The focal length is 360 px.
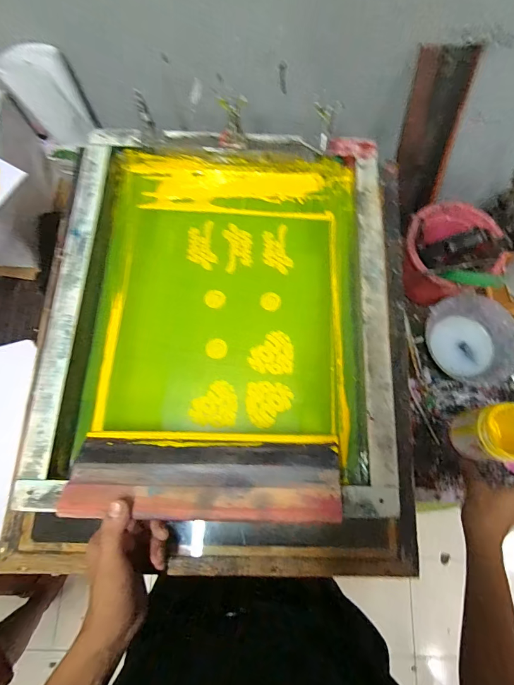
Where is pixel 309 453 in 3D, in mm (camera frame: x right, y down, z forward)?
(59, 124, 381)

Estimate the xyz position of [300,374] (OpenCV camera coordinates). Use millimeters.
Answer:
(59, 43, 455)

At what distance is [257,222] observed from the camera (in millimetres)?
532

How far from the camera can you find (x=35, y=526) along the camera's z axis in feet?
1.44

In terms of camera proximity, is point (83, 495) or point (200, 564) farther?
point (200, 564)

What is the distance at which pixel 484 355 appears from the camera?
0.59 meters

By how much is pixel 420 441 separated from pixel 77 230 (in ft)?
1.96

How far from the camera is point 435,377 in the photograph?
0.61 m

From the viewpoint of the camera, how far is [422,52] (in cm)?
51.2

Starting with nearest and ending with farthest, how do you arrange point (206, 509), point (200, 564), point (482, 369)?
point (206, 509), point (200, 564), point (482, 369)

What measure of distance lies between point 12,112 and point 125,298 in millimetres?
414

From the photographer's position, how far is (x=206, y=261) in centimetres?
51.2

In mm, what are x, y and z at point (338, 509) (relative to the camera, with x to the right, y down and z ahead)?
(82, 168, 341)

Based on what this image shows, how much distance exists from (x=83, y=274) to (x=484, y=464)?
666mm

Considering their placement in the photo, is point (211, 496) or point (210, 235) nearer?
point (211, 496)

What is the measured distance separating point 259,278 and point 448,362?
1.178 ft

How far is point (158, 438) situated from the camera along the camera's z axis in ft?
1.32

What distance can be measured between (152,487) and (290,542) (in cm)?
18.4

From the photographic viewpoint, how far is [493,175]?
0.72m

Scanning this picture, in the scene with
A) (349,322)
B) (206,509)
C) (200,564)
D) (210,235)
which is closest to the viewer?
(206,509)

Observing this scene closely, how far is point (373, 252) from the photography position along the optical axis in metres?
0.46

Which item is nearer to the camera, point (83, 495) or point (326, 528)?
point (83, 495)

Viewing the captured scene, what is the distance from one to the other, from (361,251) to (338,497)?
0.30 meters
